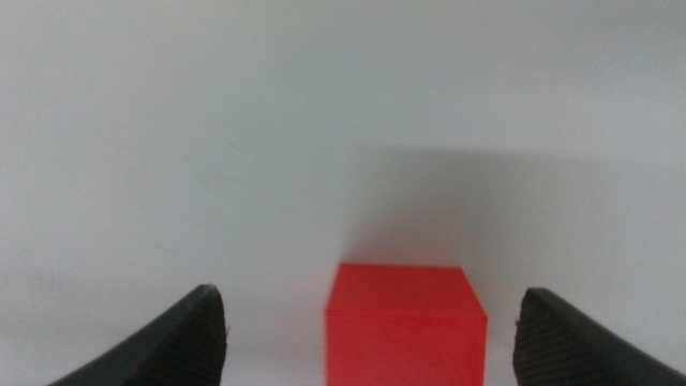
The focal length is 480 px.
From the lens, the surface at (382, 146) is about 18.4 centimeters away.
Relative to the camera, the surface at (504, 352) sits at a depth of 19.2 centimeters.
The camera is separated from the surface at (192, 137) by 18.8 centimeters.
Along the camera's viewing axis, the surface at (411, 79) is 18.1 centimeters out.
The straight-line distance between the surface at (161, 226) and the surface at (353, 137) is 8.4 centimeters.
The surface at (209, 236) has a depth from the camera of 19.2 centimeters.
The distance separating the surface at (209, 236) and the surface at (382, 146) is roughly 7.7 centimeters.
